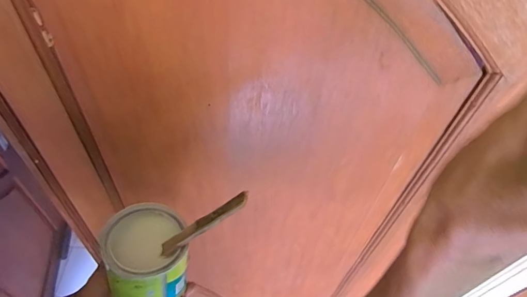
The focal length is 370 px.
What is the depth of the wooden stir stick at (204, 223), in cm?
43.7
